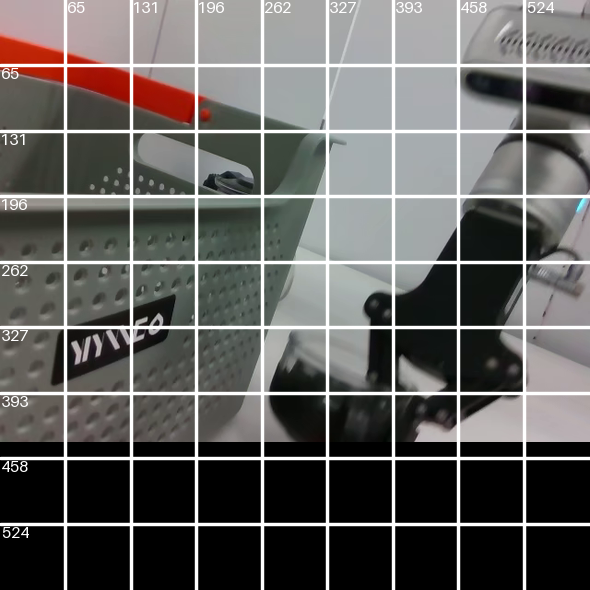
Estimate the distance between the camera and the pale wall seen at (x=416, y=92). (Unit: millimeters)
835 millimeters.
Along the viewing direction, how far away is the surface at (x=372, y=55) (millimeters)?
854 millimeters.
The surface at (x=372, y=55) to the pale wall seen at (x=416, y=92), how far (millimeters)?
88 millimeters.
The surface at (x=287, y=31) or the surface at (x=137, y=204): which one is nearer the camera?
The surface at (x=137, y=204).
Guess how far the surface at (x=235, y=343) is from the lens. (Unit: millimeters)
303 millimeters.
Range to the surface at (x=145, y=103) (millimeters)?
428 millimeters.
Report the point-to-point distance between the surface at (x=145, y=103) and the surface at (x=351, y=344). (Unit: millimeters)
293 millimeters.
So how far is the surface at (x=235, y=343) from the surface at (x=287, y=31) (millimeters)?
533 millimeters.
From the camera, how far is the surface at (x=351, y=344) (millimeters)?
544 millimeters.
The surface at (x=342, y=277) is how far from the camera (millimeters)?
793 millimeters.
